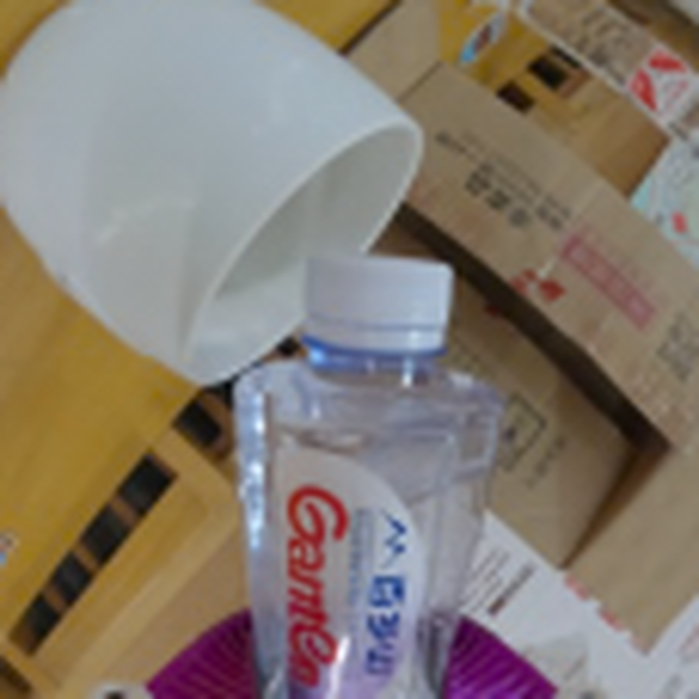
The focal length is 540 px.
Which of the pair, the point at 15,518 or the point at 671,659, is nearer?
the point at 15,518

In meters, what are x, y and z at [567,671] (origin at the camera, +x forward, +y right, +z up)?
(0.459, 0.233, -0.335)

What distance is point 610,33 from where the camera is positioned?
328mm

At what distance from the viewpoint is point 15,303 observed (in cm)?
18.7

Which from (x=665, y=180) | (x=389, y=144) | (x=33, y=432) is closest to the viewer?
(x=389, y=144)

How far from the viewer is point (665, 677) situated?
0.45 m

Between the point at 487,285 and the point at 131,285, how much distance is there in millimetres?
297

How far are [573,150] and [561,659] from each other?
0.57 meters

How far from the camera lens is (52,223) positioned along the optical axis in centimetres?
10.2

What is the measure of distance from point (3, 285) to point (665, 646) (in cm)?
67.6

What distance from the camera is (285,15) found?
0.19 m

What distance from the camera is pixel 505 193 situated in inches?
12.77

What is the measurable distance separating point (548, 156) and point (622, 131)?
1.201ft

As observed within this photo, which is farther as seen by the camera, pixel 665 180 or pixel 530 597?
pixel 665 180

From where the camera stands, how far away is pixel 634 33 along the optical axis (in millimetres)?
318

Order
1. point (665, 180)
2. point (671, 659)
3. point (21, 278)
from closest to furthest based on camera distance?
1. point (21, 278)
2. point (671, 659)
3. point (665, 180)

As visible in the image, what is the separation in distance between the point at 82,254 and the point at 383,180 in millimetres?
86

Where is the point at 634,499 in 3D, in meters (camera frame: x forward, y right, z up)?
(0.315, 0.193, -0.097)

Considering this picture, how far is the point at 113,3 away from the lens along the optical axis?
9.9 centimetres

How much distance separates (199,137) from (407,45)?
254 millimetres

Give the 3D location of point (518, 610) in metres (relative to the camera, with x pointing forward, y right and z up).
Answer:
(0.469, 0.169, -0.255)

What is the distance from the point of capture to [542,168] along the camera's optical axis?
327mm

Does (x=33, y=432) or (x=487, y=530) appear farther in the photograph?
(x=487, y=530)
